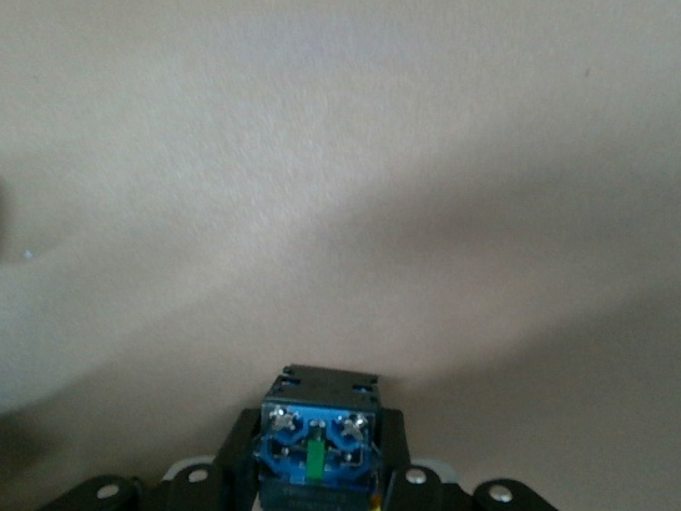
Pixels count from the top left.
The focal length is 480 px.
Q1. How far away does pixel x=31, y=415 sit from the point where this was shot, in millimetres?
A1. 183

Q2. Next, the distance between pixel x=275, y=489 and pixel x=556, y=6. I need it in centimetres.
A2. 16.2

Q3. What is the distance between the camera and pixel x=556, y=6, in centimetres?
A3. 14.0

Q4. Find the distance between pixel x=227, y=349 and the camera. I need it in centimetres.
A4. 16.9

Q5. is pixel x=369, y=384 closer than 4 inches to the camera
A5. No.

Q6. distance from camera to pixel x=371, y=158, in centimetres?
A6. 15.3

